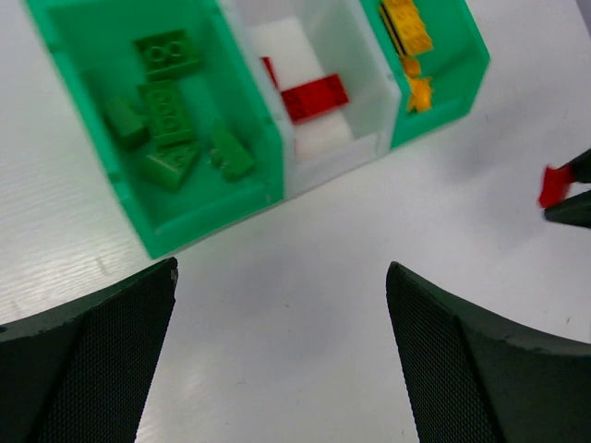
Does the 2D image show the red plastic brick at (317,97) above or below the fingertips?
In the 2D image, the red plastic brick at (317,97) is above the fingertips.
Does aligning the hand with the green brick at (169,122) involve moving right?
No.
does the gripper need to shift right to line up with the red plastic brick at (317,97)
Yes.
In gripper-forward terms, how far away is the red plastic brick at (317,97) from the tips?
232mm in the pointing direction.
